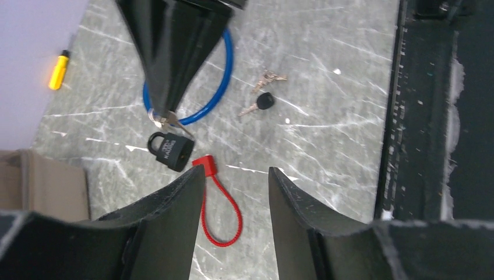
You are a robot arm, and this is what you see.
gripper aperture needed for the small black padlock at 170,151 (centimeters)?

About 5.2 cm.

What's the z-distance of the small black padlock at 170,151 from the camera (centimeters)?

About 41.0 cm.

